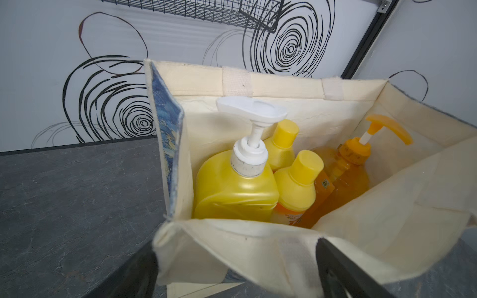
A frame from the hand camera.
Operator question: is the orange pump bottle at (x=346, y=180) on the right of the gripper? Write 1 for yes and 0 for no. 1
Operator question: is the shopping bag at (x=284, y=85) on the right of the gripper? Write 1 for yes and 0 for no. 1
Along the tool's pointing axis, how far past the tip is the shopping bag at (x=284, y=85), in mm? ~181 mm.
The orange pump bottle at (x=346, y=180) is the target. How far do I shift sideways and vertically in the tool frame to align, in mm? 165 mm right, 64 mm down.
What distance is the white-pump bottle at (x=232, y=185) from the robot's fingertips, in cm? ~6.9 cm.
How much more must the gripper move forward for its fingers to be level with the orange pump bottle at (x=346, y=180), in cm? ~14.3 cm.
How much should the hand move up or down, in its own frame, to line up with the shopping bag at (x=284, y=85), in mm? 60 mm up.
